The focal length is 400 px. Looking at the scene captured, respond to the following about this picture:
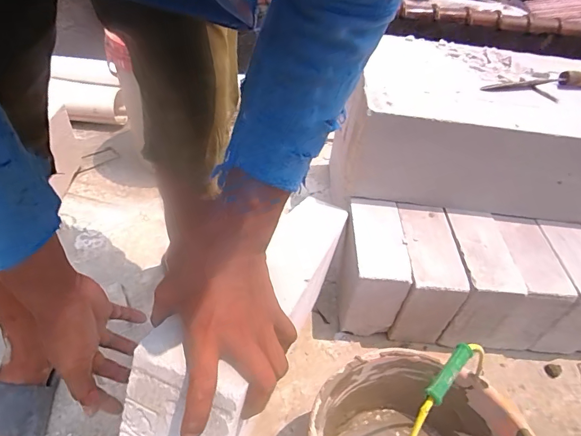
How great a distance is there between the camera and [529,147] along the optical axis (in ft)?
2.551

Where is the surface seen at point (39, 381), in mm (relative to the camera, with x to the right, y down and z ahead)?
(-424, 276, 662)

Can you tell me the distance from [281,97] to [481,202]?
67.8 centimetres

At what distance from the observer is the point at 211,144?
51.2 centimetres

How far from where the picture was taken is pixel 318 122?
1.089 ft

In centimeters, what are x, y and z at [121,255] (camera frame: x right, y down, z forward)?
(-40.1, 8.9, 93.3)

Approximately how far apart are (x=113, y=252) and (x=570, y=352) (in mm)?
1057

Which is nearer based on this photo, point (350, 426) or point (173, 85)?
point (173, 85)

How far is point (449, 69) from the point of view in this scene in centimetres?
89.7

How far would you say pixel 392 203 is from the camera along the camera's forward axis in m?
0.855

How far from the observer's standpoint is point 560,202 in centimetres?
82.0

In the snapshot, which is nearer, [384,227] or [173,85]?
[173,85]

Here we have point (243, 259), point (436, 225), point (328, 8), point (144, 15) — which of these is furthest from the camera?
point (436, 225)

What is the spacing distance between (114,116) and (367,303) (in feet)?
3.320

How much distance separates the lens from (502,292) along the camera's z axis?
0.713m

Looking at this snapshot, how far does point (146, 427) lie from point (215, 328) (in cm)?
11.9

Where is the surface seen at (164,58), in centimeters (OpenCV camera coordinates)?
(-15.8, -20.0, 49.5)

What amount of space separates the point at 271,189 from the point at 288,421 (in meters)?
0.543

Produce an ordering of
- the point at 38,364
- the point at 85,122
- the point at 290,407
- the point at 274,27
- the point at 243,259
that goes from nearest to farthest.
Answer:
1. the point at 274,27
2. the point at 243,259
3. the point at 38,364
4. the point at 290,407
5. the point at 85,122

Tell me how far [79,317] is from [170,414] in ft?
0.516

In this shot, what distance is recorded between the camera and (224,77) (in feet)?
1.637

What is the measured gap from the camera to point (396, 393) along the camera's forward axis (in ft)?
2.165

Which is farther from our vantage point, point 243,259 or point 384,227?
point 384,227
